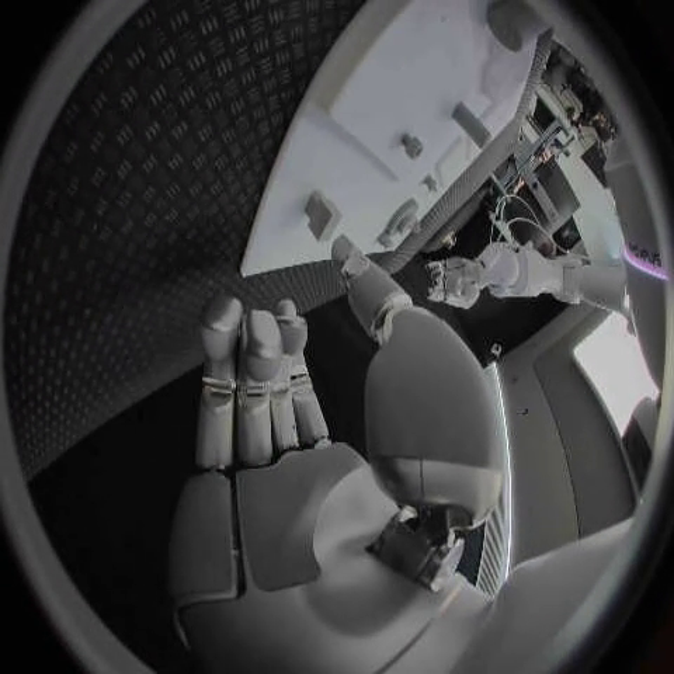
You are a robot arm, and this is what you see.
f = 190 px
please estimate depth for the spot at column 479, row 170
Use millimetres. 339 mm
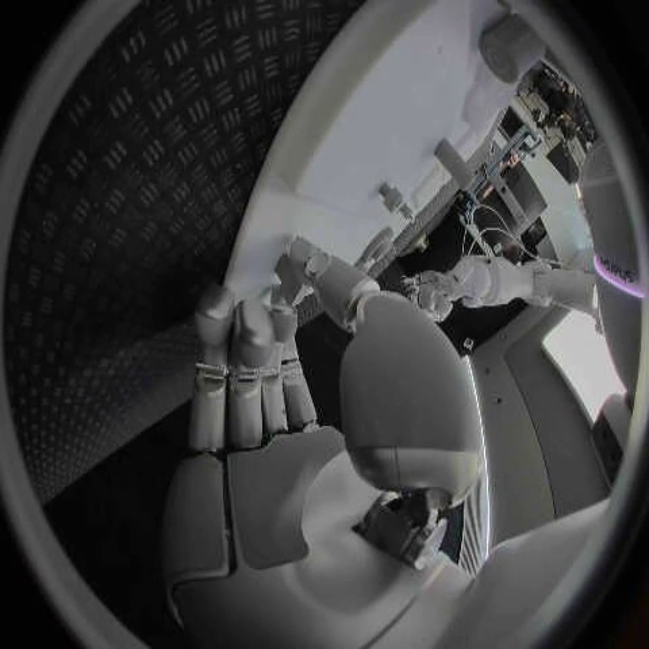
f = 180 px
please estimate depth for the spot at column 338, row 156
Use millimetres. 61 mm
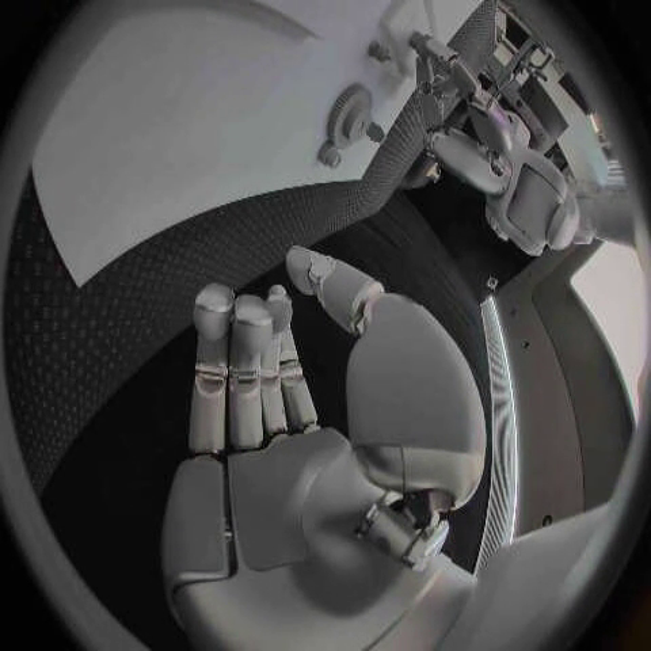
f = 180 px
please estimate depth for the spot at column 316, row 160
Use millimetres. 174 mm
